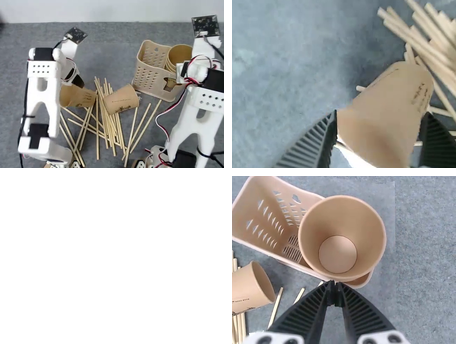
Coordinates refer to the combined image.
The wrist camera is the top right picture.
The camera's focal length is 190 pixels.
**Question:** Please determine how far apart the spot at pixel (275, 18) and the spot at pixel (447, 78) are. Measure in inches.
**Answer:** Somewhere around 8 in.

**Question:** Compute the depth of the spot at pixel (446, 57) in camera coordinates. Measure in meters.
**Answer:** That's 0.20 m.

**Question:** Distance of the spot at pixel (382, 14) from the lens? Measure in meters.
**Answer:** 0.21 m from the camera.

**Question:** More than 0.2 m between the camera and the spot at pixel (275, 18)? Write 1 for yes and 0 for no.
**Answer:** 1

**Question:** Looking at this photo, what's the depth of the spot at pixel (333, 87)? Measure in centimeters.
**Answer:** Looks like 24 cm.

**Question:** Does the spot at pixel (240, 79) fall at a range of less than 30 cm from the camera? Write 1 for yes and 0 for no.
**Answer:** 1

